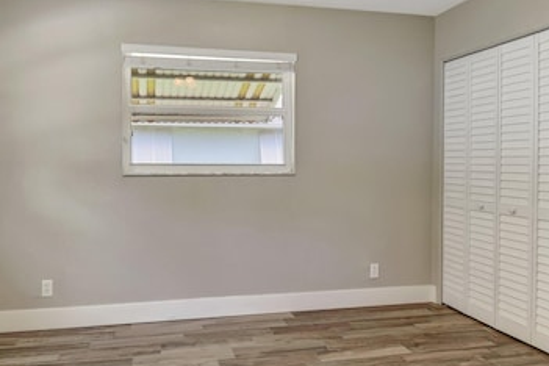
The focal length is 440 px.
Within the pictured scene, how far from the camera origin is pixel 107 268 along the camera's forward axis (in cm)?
324

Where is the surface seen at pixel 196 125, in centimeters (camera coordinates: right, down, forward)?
(-62, -45, 343)

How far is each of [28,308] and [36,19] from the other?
2.08m

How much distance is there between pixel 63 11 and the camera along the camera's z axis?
3.12 meters

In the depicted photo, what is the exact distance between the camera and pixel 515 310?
3164 millimetres

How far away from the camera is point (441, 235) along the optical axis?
153 inches

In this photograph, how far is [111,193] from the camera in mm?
3240

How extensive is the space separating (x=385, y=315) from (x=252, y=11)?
264 centimetres

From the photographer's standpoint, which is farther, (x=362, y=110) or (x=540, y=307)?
(x=362, y=110)

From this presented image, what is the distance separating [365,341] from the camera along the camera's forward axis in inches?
120

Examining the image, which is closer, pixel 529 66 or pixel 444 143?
pixel 529 66

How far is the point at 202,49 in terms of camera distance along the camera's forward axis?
337 cm

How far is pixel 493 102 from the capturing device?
3325 mm

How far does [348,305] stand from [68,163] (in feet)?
8.17

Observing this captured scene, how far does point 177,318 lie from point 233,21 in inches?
92.5

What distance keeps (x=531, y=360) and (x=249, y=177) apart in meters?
2.23

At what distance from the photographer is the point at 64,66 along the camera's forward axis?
10.3ft

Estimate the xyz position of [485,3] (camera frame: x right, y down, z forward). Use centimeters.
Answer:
(154, -132, 335)

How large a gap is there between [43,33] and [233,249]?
6.96 ft

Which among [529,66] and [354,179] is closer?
[529,66]

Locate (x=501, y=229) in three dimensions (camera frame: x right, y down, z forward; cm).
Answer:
(162, 33, 329)
